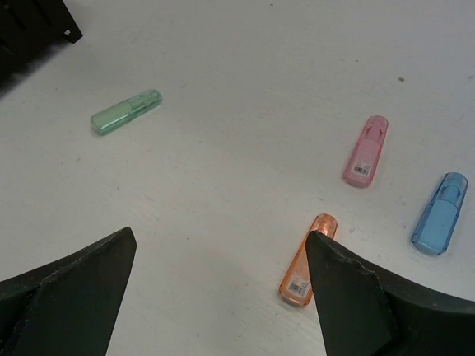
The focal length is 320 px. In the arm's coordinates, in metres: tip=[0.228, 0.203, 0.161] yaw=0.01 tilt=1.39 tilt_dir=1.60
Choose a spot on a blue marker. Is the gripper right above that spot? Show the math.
Blue marker: pixel (433, 234)
Going straight down, the gripper lands at: (245, 302)
Error right in the image: about 0.162 m
Error up in the image: about 0.050 m
Image right, in the arm's axes = (cos(yaw), sin(yaw)) = (cos(0.01), sin(0.01)) = (1.000, 0.010)
Image up, in the arm's axes = (-sin(yaw), cos(yaw)) = (-0.010, 1.000)
Move = error right * image right + error up * image up = 0.162 * (1.000, 0.010) + 0.050 * (-0.010, 1.000) = (0.162, 0.052) m
Goal = tip + move = (0.228, 0.203) + (0.162, 0.052) = (0.390, 0.255) m
Length of the move = sqrt(0.162^2 + 0.052^2) = 0.170 m
Lined up (within 0.02 m)? 0.170 >= 0.02, so no
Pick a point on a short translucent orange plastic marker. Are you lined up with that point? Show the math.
Short translucent orange plastic marker: pixel (295, 292)
Going straight down, the gripper lands at: (245, 302)
Error right in the image: about 0.042 m
Error up in the image: about 0.005 m
Image right, in the arm's axes = (cos(yaw), sin(yaw)) = (cos(0.01), sin(0.01)) = (1.000, 0.010)
Image up, in the arm's axes = (-sin(yaw), cos(yaw)) = (-0.010, 1.000)
Move = error right * image right + error up * image up = 0.042 * (1.000, 0.010) + 0.005 * (-0.010, 1.000) = (0.042, 0.005) m
Goal = tip + move = (0.228, 0.203) + (0.042, 0.005) = (0.270, 0.208) m
Length of the move = sqrt(0.042^2 + 0.005^2) = 0.042 m
Lined up (within 0.02 m)? 0.042 >= 0.02, so no
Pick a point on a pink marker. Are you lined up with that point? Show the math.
Pink marker: pixel (361, 166)
Going straight down, the gripper lands at: (245, 302)
Error right in the image: about 0.113 m
Error up in the image: about 0.120 m
Image right, in the arm's axes = (cos(yaw), sin(yaw)) = (cos(0.01), sin(0.01)) = (1.000, 0.010)
Image up, in the arm's axes = (-sin(yaw), cos(yaw)) = (-0.010, 1.000)
Move = error right * image right + error up * image up = 0.113 * (1.000, 0.010) + 0.120 * (-0.010, 1.000) = (0.112, 0.121) m
Goal = tip + move = (0.228, 0.203) + (0.112, 0.121) = (0.340, 0.324) m
Length of the move = sqrt(0.112^2 + 0.121^2) = 0.165 m
Lined up (within 0.02 m)? 0.165 >= 0.02, so no
